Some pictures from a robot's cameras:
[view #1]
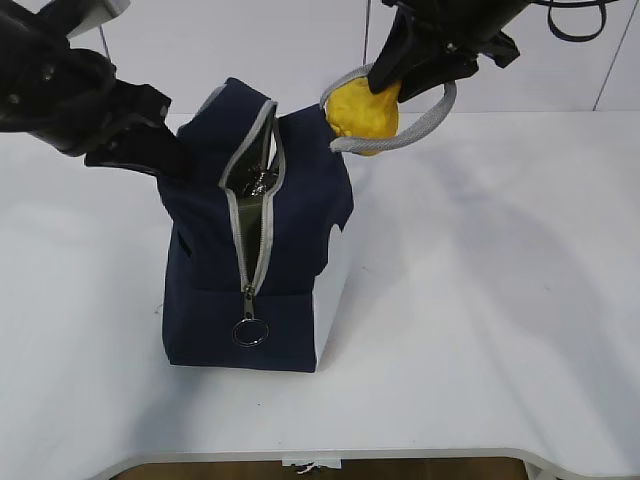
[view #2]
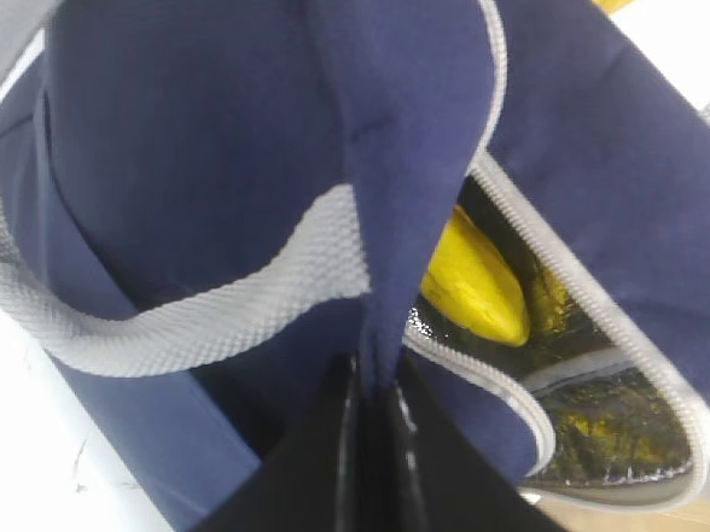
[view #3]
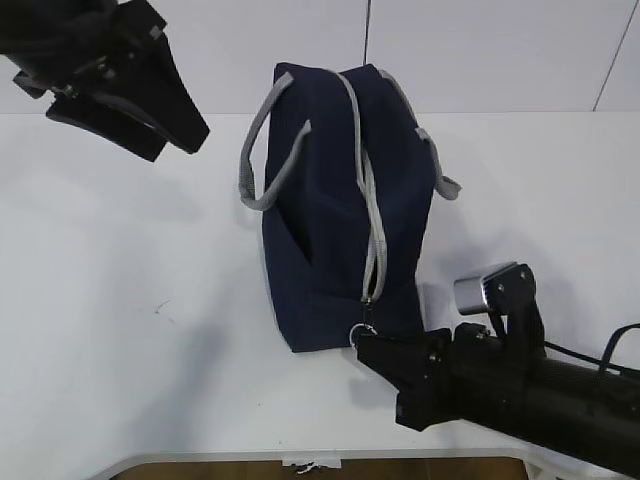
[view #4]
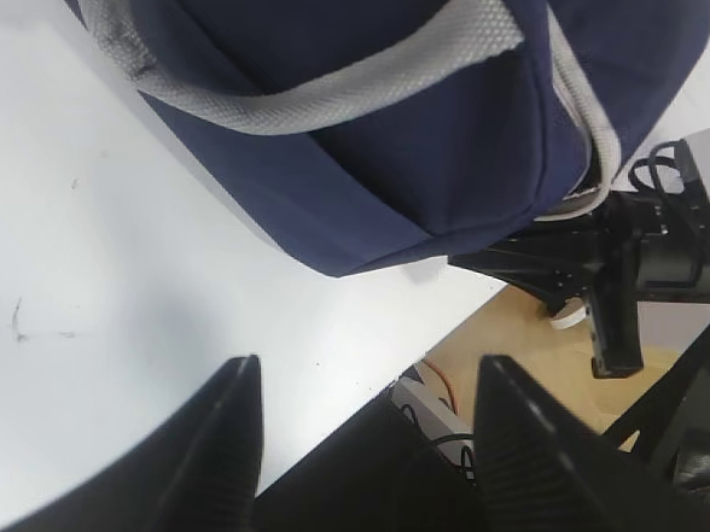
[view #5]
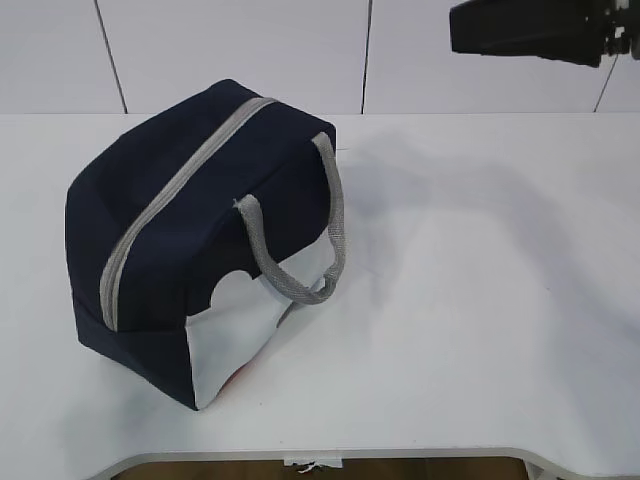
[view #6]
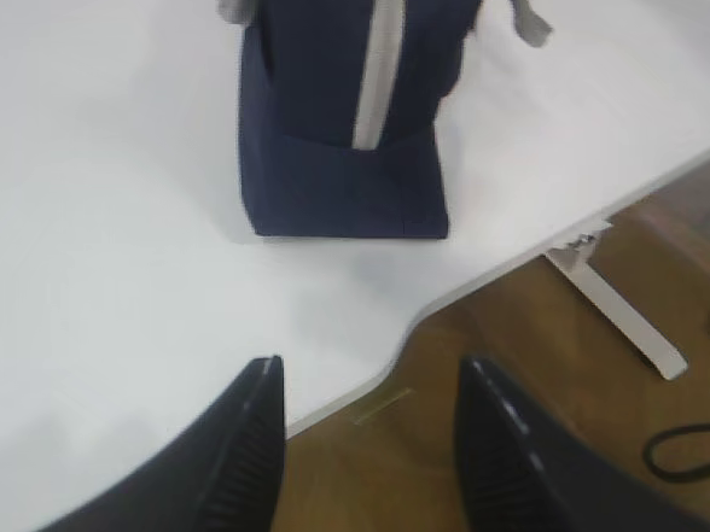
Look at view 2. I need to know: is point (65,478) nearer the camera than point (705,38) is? yes
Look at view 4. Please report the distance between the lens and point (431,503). 673 millimeters.
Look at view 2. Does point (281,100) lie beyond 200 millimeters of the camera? no
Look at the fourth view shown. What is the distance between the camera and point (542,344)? Roughly 1388 millimeters from the viewpoint.
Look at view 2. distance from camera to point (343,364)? That's 108 millimeters.
